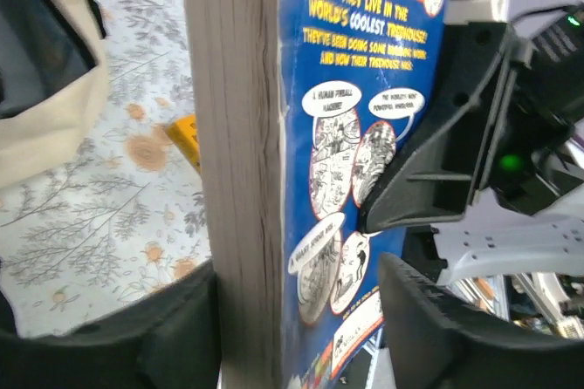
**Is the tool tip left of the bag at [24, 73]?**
no

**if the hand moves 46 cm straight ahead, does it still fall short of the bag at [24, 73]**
no

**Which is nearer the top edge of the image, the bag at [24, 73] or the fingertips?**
the bag at [24, 73]

